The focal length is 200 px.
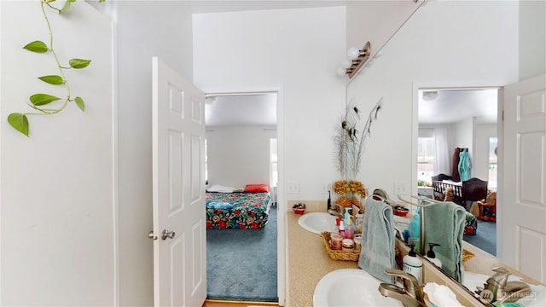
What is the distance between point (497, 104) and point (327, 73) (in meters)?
1.40

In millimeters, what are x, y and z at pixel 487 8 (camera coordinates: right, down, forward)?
(627, -422, 585)

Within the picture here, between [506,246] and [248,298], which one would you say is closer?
[506,246]

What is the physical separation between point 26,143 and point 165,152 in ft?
1.68

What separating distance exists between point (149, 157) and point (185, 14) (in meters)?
1.29

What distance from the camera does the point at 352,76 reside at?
163 cm

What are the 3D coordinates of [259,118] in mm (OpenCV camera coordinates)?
(-318, -830, 4812)

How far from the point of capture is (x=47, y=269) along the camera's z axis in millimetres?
743

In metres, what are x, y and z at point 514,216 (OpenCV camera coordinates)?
(0.60, 0.16, 0.50)

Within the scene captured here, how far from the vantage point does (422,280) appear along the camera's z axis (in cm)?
78

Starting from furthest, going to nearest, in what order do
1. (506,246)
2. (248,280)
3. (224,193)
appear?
(224,193)
(248,280)
(506,246)

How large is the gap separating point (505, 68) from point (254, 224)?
145 inches

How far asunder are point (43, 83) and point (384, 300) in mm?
1542

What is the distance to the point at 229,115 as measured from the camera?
4484mm

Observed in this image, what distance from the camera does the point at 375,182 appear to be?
1300 mm

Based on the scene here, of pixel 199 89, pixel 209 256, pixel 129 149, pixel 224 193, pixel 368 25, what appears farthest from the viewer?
pixel 224 193

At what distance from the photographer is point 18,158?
2.18ft

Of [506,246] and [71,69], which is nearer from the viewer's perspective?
[506,246]

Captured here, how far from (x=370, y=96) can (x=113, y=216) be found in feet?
5.47

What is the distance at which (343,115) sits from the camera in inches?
70.3

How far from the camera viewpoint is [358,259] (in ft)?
3.21

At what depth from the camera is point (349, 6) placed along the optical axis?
173 cm

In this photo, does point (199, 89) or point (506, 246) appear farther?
point (199, 89)
